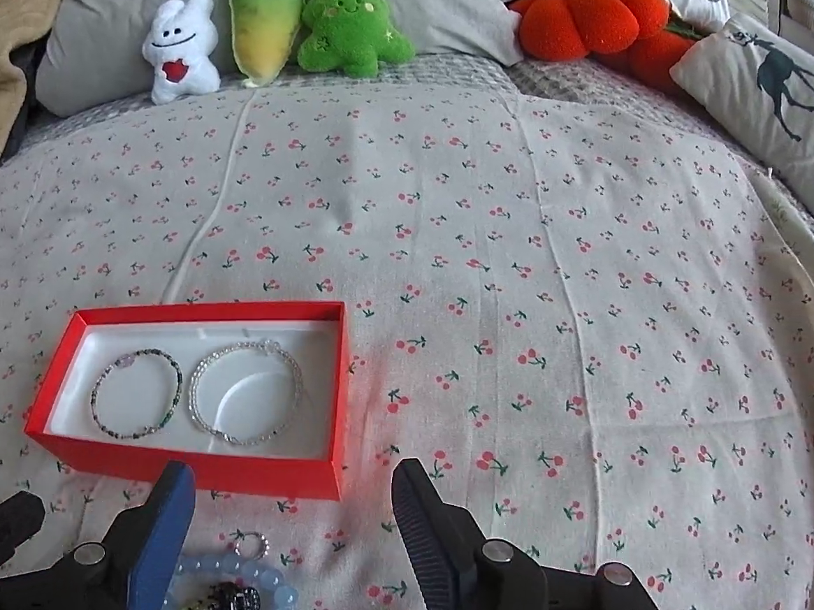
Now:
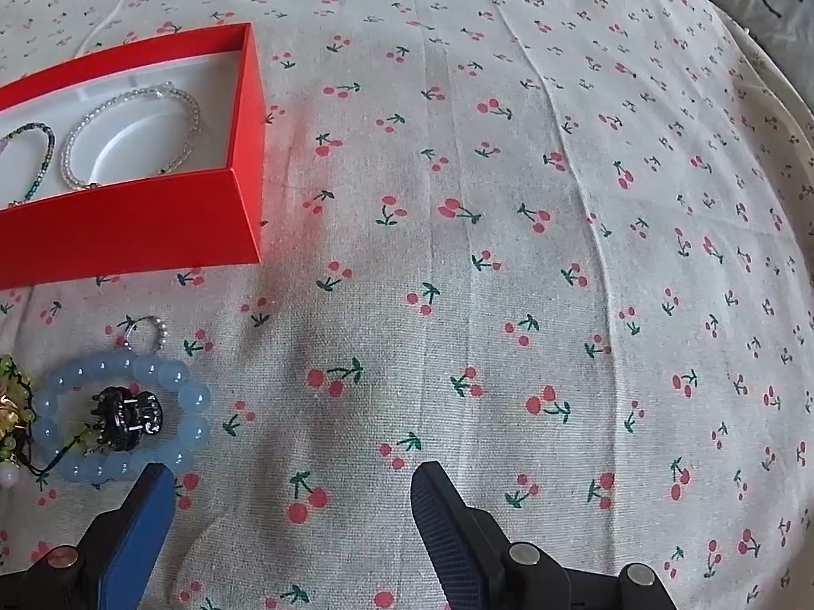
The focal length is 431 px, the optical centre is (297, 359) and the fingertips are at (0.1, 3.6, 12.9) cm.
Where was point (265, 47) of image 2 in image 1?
[351, 295]
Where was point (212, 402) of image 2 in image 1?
[298, 599]
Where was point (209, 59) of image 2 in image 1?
[310, 326]
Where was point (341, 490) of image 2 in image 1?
out of view
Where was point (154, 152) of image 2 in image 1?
[266, 412]
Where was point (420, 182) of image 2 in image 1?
[465, 438]
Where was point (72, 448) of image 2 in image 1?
out of view
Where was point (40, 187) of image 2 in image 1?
[171, 420]
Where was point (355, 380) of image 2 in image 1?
[401, 595]
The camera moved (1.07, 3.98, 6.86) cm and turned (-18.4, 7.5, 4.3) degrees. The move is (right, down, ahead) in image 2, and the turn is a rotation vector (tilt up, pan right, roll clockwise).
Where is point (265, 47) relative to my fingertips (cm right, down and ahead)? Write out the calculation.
Same point in image 1: (351, 295)
Lens distortion: too large to triangulate
Estimated depth ~ 19.7 cm
Right of the camera ~ -1.8 cm
Down from the camera ~ -17.8 cm
From the fingertips = (right, down, depth) - fingertips = (-1.8, -17.8, 19.7) - (0.1, 3.6, 12.9) = (-1.9, -21.4, 6.8) cm
Is that point where the fingertips would close? no
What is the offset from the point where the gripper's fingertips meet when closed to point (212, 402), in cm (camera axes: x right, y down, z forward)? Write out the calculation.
Same point in image 1: (298, 599)
Lens distortion: too large to triangulate
Estimated depth ~ 15.3 cm
Right of the camera = (x - centre x) * depth / focal length = (212 - 297) * 15.3 / 431 = -3.0 cm
Down from the camera = (y - centre y) * depth / focal length = (402 - 359) * 15.3 / 431 = 1.5 cm
From the fingertips = (right, down, depth) - fingertips = (-3.0, 1.5, 15.3) - (0.1, 3.6, 12.9) = (-3.1, -2.1, 2.4) cm
Is that point where the fingertips would close? no
